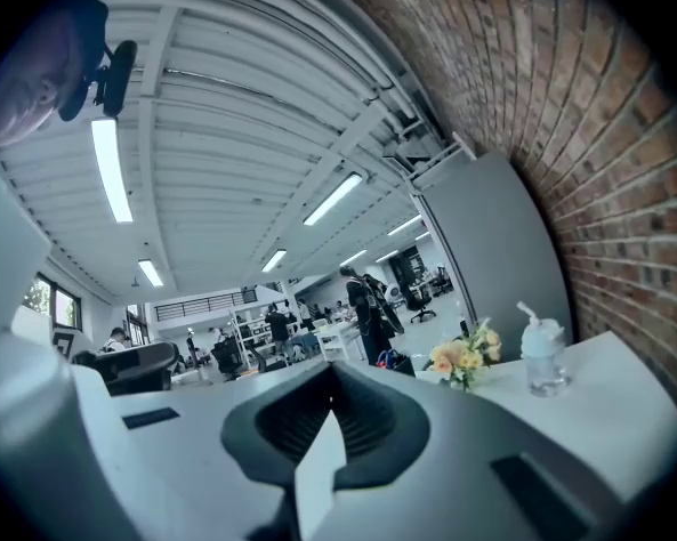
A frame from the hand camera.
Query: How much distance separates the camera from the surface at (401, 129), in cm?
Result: Approximately 156.6cm.
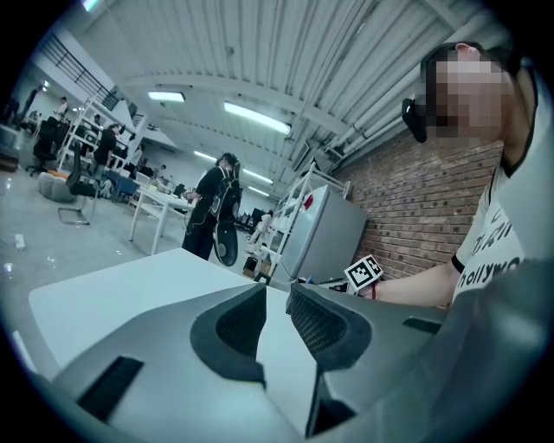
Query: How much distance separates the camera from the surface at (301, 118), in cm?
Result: Approximately 199.5cm.
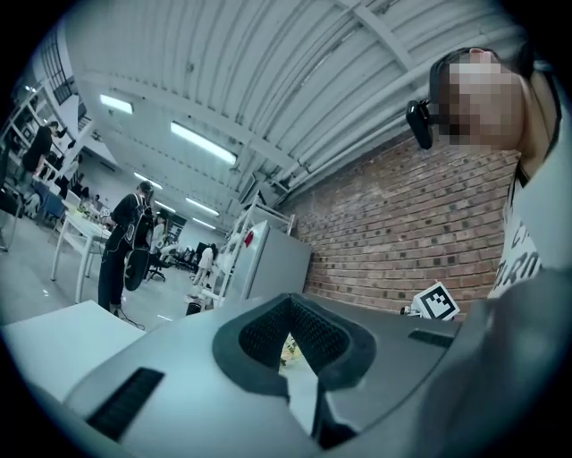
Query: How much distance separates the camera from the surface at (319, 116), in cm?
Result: Approximately 140.0cm.
